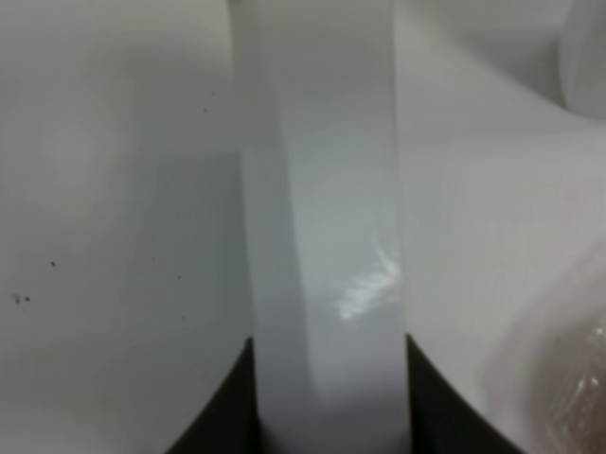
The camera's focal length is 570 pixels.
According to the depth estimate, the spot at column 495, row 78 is 176 mm from the camera.
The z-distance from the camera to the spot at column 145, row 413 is 161 mm.
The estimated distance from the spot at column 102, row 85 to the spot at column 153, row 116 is 19 mm.
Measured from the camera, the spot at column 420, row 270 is 166 mm away.
